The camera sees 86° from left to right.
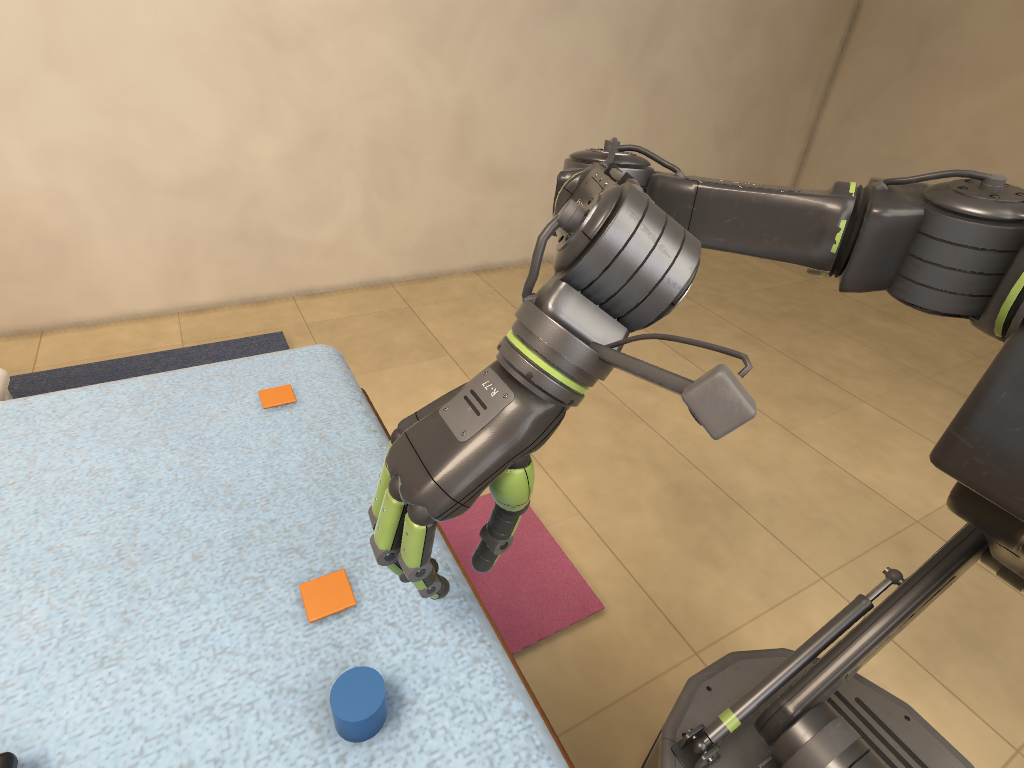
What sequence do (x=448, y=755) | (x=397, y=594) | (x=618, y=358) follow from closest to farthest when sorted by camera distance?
(x=618, y=358)
(x=448, y=755)
(x=397, y=594)

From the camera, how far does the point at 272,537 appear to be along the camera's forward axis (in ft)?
1.552

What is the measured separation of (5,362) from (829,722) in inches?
99.31

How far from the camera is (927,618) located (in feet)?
4.429

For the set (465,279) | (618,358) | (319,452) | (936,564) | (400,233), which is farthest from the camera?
(465,279)

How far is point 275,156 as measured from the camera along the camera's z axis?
84.33 inches

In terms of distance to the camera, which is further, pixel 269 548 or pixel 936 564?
pixel 936 564

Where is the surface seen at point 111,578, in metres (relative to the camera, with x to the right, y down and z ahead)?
(-0.312, 0.152, 0.429)

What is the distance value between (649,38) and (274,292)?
2136mm

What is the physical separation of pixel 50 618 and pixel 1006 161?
3.889 meters

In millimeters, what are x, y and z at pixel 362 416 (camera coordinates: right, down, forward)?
(-169, 37, 620)

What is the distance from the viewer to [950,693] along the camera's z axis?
3.929 ft

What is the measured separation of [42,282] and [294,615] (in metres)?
2.266

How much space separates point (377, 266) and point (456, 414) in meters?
2.425

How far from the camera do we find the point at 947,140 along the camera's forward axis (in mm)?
2950

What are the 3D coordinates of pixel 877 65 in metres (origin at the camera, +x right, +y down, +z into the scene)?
(2.098, -1.828, 3.159)

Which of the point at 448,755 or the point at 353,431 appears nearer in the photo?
the point at 448,755

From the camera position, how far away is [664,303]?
0.289 meters

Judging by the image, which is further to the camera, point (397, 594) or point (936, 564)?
point (936, 564)

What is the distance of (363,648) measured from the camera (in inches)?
15.73

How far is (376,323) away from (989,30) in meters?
3.298

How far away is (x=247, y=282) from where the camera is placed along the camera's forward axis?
2.342 m

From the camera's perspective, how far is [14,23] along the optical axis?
1.625 meters
